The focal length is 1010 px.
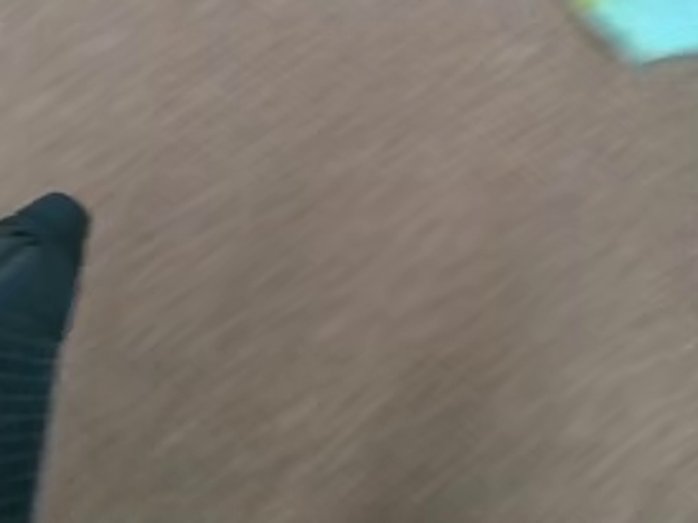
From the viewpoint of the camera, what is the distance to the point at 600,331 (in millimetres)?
211

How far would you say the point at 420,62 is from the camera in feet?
0.80

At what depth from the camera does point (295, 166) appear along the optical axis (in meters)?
0.22

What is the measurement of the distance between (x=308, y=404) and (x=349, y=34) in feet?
0.33

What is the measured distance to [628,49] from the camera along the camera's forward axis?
26.4 cm

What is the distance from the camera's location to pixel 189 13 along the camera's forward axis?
0.24m

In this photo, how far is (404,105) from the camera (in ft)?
0.77

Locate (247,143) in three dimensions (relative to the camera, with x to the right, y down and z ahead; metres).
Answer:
(-0.023, -0.026, 0.218)

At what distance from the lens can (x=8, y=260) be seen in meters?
0.08

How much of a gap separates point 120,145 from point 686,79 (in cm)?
14.9

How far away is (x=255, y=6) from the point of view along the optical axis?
9.58 inches

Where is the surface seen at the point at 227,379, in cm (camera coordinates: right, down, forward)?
(-2.3, 2.1, 18.7)

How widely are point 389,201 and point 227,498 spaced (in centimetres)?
7.5

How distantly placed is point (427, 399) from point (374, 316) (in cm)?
2.0

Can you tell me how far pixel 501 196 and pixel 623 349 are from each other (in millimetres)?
42

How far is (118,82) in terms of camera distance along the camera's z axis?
0.22 m

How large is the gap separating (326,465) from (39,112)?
0.10 meters

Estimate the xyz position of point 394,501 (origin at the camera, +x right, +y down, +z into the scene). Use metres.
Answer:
(0.008, 0.042, 0.181)
